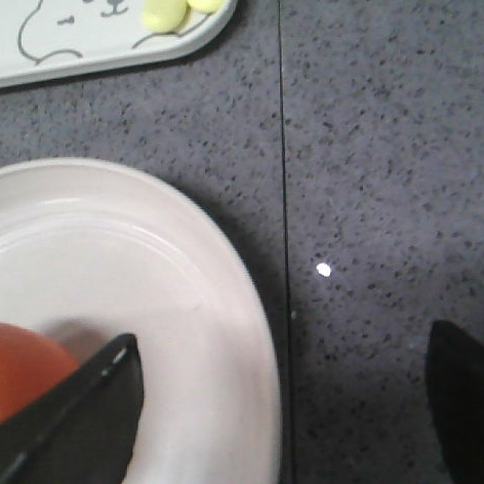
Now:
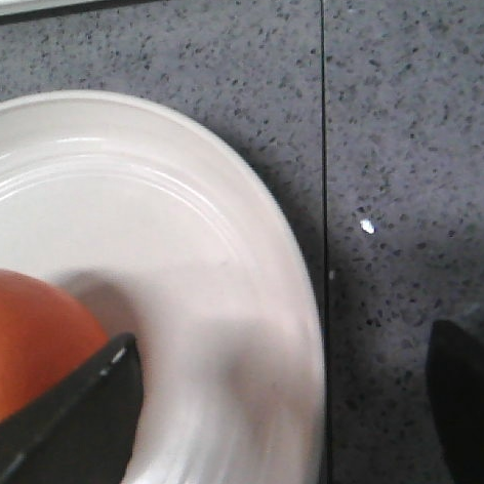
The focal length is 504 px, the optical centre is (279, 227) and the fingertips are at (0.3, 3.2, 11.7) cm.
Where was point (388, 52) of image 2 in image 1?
[339, 115]
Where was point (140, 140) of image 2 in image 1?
[119, 200]
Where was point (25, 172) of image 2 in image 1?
[14, 231]
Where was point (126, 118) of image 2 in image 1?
[106, 181]
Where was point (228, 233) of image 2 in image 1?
[198, 279]
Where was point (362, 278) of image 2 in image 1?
[320, 317]
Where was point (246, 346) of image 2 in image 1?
[216, 382]
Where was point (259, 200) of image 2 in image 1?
[221, 248]
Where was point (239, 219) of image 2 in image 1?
[207, 267]
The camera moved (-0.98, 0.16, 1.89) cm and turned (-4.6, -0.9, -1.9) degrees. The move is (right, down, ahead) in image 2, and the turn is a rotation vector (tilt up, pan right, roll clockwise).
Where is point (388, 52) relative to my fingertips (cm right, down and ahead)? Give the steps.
Same point in image 1: (339, 115)
Lens distortion: small
Corrected for the turn = (339, 115) rotated by (4.6, 0.9, 1.9) degrees = (353, 74)
Disparity in x = 353 - 388 = -35 px
Pixels from centre = 353 - 279 = 74 px
Depth = (focal length * move right - pixels from centre * move ahead) / disparity = (504 * (-0.98) - 74 * 1.89) / (-35) = (-493.92 - 139.86) / (-35) = -633.78 / (-35) = 18.1 cm
Right of the camera = (x - centre x) * depth / focal length = (388 - 279) * 18.1 / 504 = 3.9 cm
Down from the camera = (y - centre y) * depth / focal length = (52 - 227) * 18.1 / 504 = -6.3 cm
Offset = (right, down, depth) - fingertips = (3.9, -6.3, 18.1) - (0.3, 3.2, 11.7) = (3.6, -9.5, 6.4) cm
Is that point where the fingertips would close? no
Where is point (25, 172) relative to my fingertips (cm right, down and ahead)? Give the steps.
Same point in image 1: (14, 231)
Lens distortion: small, but the parallax is too slight for a reliable depth
Estimated depth ~ 19.3 cm
Right of the camera = (x - centre x) * depth / focal length = (25 - 279) * 19.3 / 504 = -9.7 cm
Down from the camera = (y - centre y) * depth / focal length = (172 - 227) * 19.3 / 504 = -2.1 cm
Offset = (right, down, depth) - fingertips = (-9.7, -2.1, 19.3) - (0.3, 3.2, 11.7) = (-10.0, -5.3, 7.6) cm
Is that point where the fingertips would close? no
